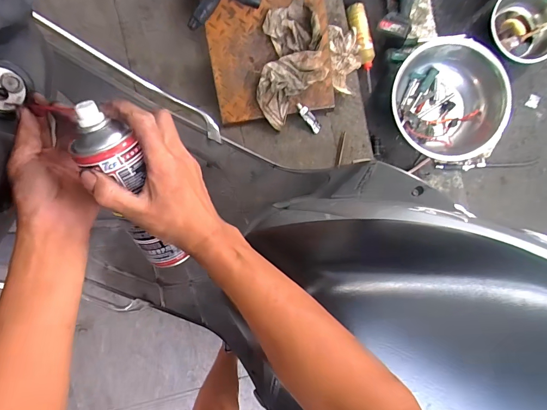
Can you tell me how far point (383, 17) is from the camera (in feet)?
3.528

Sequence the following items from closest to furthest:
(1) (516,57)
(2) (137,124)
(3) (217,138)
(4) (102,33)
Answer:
(2) (137,124) < (3) (217,138) < (4) (102,33) < (1) (516,57)

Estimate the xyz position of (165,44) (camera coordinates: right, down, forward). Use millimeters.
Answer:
(-334, -496, 1040)

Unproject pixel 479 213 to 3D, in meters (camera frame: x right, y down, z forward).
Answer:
(0.673, 0.027, 1.103)

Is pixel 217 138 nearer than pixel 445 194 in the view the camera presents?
Yes

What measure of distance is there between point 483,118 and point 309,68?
0.574m

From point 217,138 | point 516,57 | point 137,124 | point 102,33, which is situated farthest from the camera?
point 516,57

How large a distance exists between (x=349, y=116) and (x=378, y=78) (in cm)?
18.3

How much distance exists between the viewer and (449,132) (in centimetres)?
112.5

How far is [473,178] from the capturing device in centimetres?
113.9

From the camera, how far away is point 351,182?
28.93 inches

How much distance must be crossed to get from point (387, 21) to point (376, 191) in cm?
61.5

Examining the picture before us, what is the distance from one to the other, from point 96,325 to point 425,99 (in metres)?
1.269

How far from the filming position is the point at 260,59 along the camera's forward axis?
3.227ft

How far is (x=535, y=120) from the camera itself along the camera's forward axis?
1122mm

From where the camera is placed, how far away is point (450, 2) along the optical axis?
1.104 metres

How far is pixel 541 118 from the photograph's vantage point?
113.1 cm

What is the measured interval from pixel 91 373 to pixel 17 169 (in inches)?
37.85

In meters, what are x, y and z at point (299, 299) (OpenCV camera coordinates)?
(0.024, 0.089, 0.315)

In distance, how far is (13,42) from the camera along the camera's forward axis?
333 mm

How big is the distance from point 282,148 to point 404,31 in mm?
513

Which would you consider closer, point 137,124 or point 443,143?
point 137,124

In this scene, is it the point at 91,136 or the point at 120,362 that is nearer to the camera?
the point at 91,136
